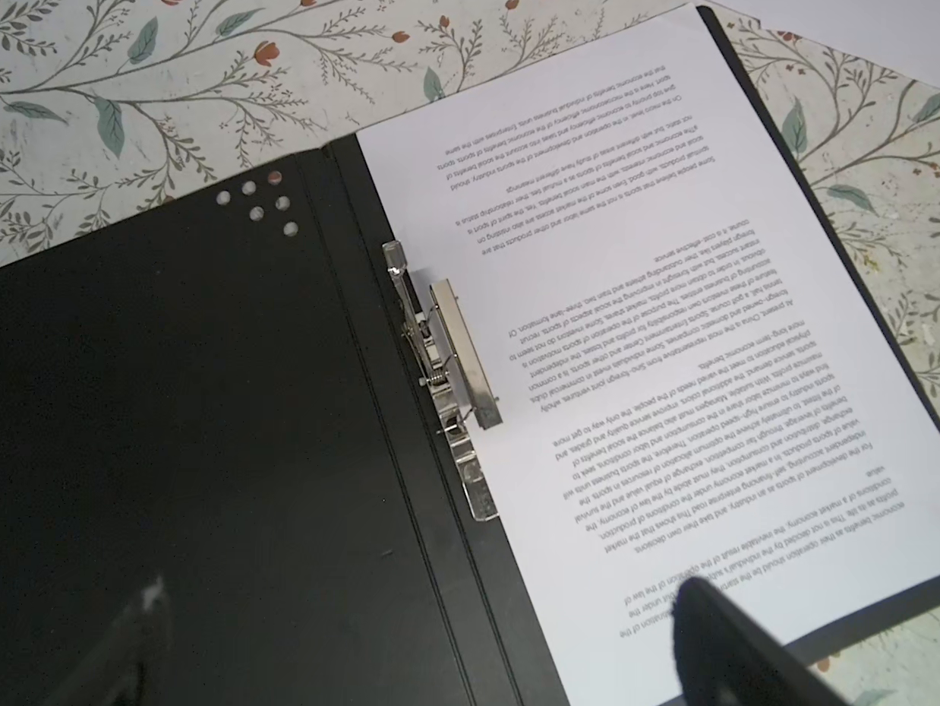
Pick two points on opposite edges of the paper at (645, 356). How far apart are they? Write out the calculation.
Actual size ≈ 20.7 cm
Edges: (474, 435), (841, 266)
Size in pixels = √((841 - 474)² + (435 - 266)²) = 404 px
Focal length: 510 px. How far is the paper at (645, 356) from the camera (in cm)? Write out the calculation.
Depth = focal length × actual size / size in pixels = 510 × 20.7 / 404 = 26.1 cm
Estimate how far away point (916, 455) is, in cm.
24.4
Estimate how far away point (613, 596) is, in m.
0.236
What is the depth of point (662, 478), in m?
0.246
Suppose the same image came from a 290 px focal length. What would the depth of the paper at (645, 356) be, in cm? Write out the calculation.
Depth = focal length × actual size / size in pixels = 290 × 20.7 / 404 = 14.9 cm
